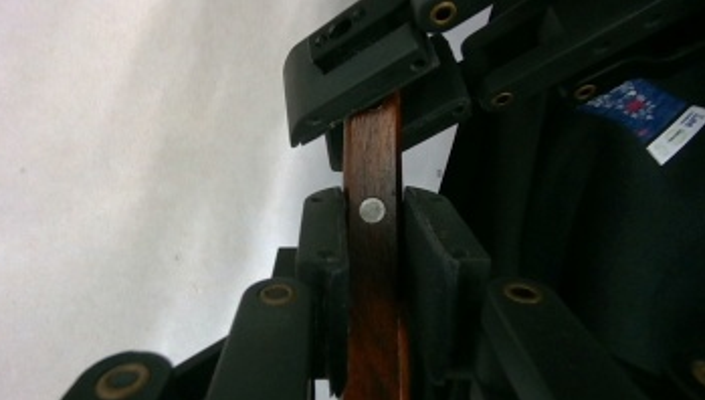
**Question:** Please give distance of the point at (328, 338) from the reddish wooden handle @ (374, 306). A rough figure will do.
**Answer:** 2cm.

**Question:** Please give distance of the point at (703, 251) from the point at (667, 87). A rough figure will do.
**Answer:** 9cm.

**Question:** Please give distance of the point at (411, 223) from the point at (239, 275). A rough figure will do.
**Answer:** 9cm.

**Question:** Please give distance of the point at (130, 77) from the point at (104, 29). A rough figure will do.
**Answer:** 2cm.

